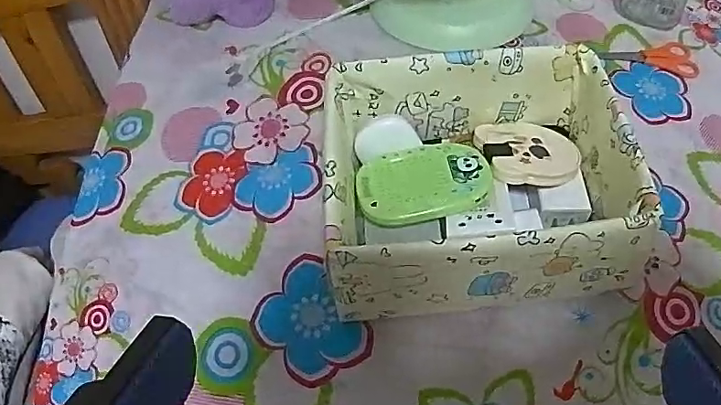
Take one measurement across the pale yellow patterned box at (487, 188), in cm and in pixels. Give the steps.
Real span ≈ 17.6 cm
Edges: (474, 51), (499, 304)
Span in pixels = sqrt((499 - 474)^2 + (304 - 51)^2) = 254 px
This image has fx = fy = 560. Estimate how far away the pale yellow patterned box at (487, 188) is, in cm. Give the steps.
Distance from the camera = focal length * real span / span in pixels = 560 * 17.6 / 254 = 38.8 cm
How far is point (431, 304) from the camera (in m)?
0.352
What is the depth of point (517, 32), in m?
0.562
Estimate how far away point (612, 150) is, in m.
0.365
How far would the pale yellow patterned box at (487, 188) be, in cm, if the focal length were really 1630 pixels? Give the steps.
Distance from the camera = focal length * real span / span in pixels = 1630 * 17.6 / 254 = 112.9 cm
